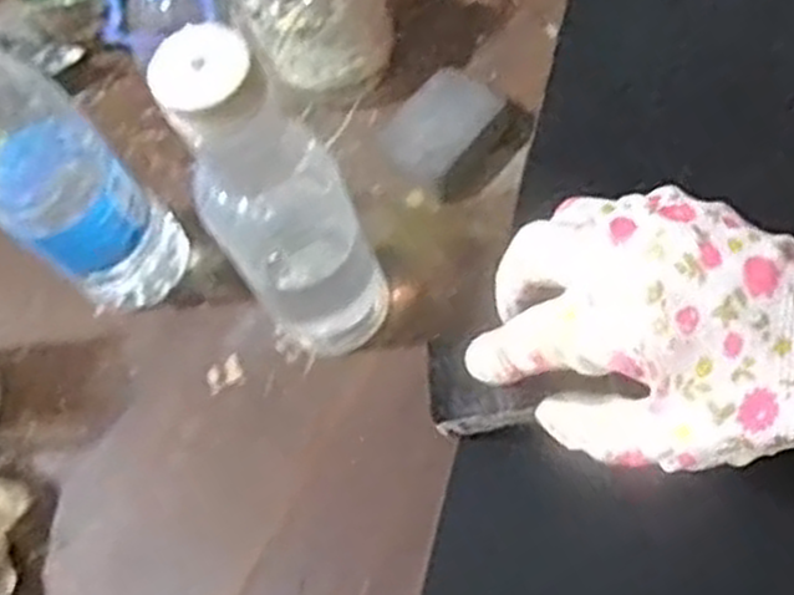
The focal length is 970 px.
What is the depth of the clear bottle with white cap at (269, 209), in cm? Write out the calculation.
Edge pixels: (163, 41), (374, 337)
Real size: about 17.2 cm
Size in pixels = sqrt((374 - 163)^2 + (337 - 41)^2) = 364 px
Depth = focal length * real size / size in pixels = 970 * 17.2 / 364 = 45.8 cm
